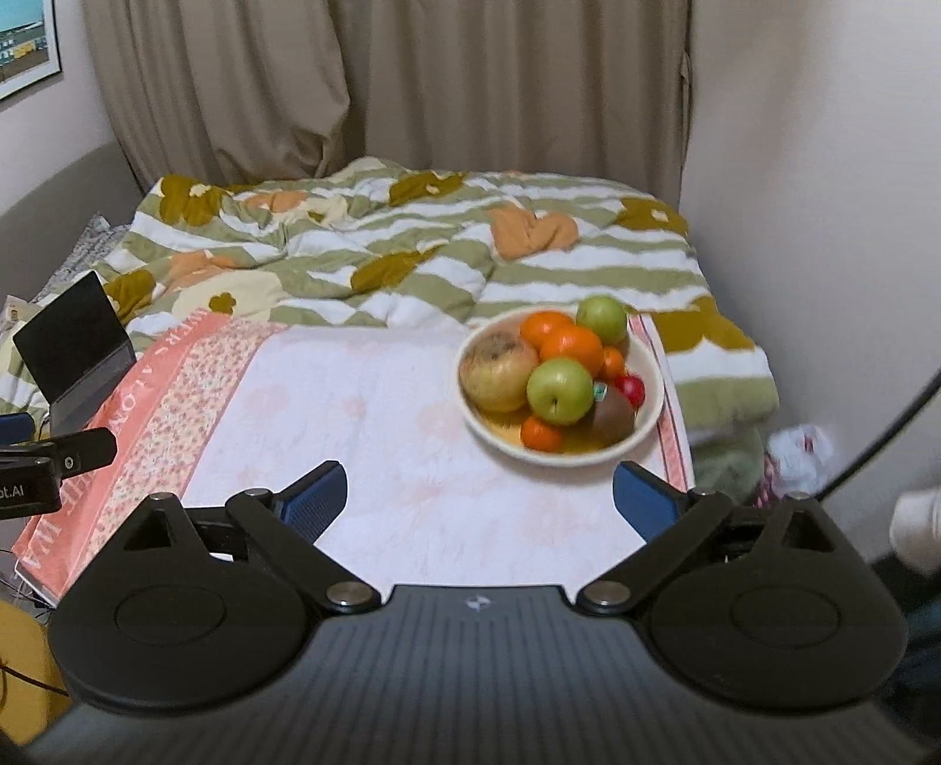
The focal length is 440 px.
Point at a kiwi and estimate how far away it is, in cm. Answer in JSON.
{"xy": [615, 415], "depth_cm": 36.3}
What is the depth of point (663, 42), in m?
1.031
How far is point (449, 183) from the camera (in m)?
1.285
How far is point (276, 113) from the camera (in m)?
1.219
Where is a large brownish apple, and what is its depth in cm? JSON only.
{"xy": [497, 371], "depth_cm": 37.3}
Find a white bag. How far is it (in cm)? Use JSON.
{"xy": [800, 448], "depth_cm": 64.5}
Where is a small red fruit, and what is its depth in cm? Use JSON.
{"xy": [633, 389], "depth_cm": 39.9}
